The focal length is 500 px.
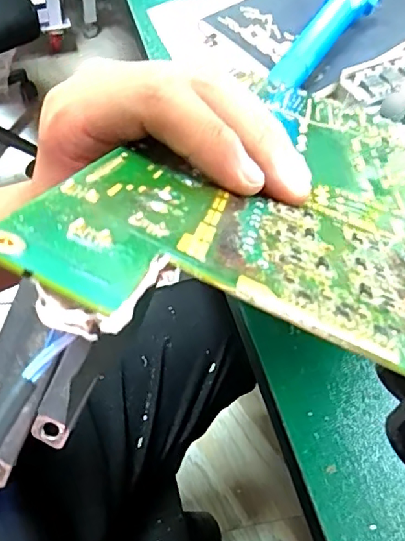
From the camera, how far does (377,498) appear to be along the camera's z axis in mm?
283

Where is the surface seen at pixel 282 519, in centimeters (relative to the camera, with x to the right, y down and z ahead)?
(14.6, 50.0, 101.1)

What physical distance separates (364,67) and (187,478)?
0.793 meters

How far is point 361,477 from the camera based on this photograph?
28.8 centimetres

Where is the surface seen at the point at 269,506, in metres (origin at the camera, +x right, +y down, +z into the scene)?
(0.122, 0.478, 1.016)

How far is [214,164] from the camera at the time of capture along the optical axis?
16.2 cm

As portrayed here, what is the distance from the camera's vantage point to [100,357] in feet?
1.643

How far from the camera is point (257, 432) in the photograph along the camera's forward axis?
3.619 feet

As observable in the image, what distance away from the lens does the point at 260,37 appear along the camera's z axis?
0.501m

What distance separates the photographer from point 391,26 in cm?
52.1

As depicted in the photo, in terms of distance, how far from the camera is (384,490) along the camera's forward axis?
0.286 m

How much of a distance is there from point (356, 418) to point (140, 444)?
0.276 m

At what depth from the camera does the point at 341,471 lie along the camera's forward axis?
28.9 centimetres

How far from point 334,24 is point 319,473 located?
14.74 inches

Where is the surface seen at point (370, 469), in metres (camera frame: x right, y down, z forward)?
(0.088, 0.112, 0.292)
